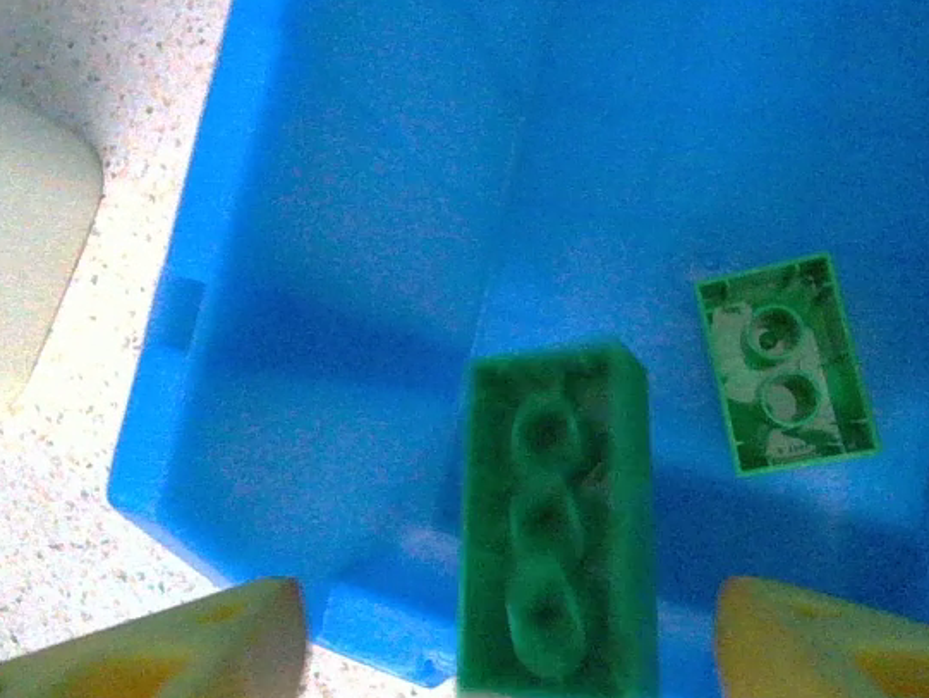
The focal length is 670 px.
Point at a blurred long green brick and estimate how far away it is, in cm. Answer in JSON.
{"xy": [558, 530], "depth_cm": 9.9}
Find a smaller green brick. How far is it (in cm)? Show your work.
Position in the image: (785, 365)
Endpoints: (763, 267), (809, 463)
Size in the image = √((809 - 763)² + (463 - 267)²) = 201 px
Real size ≈ 4.9 cm
Depth = focal length × real size / size in the image = 670 × 4.9 / 201 = 16.3 cm
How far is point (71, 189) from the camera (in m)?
0.245
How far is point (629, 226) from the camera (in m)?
0.192
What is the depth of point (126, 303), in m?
0.249
